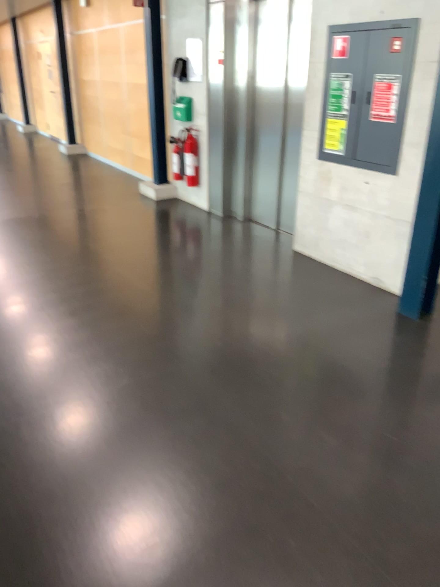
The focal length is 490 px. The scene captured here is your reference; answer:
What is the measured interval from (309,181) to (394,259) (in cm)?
105

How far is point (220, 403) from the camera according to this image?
2420 millimetres

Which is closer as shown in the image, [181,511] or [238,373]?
[181,511]

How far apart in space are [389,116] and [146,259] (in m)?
2.22

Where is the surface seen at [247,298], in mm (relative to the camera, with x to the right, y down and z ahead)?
(206, 80, 3553)

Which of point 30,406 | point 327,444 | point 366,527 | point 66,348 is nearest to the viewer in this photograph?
point 366,527

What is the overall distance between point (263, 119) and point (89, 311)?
2784mm

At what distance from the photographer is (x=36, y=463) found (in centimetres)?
204

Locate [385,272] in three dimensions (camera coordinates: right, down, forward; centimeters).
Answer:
(123, -11, 363)

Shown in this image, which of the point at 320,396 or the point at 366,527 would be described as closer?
the point at 366,527

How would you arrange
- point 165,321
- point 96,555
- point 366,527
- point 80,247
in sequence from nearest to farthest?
point 96,555, point 366,527, point 165,321, point 80,247

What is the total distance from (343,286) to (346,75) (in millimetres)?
1543

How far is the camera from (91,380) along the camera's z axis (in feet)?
8.49

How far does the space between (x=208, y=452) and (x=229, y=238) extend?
9.75 feet

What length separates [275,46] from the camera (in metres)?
4.54

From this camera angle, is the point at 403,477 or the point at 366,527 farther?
the point at 403,477

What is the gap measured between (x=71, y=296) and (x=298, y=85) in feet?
9.01

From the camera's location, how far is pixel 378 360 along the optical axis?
280 centimetres

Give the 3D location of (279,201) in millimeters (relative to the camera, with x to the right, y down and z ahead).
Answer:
(614, -866, 4984)

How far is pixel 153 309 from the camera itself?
11.1ft

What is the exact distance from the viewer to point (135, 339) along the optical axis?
2996 mm

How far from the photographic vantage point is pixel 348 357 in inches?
111

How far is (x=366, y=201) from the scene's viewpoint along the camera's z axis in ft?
12.0
